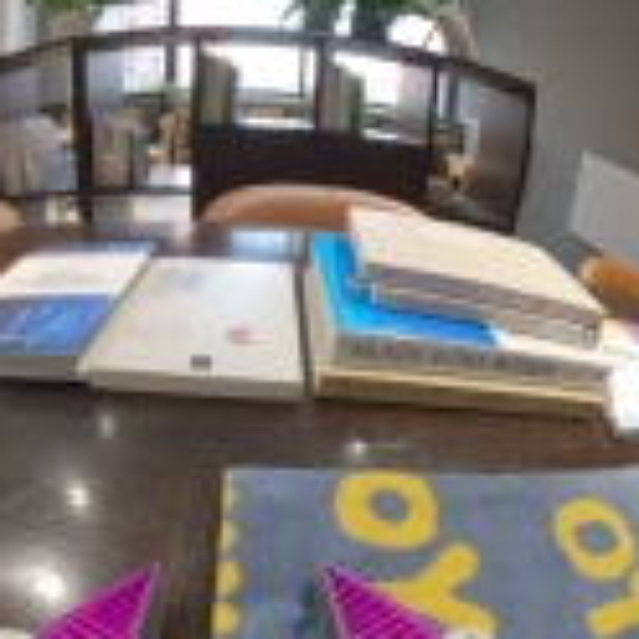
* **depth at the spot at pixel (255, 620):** 6 in
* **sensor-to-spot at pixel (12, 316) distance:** 12 in
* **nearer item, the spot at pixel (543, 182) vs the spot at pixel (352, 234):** the spot at pixel (352, 234)
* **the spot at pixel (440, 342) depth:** 12 in
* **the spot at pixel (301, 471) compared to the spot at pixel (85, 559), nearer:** the spot at pixel (85, 559)
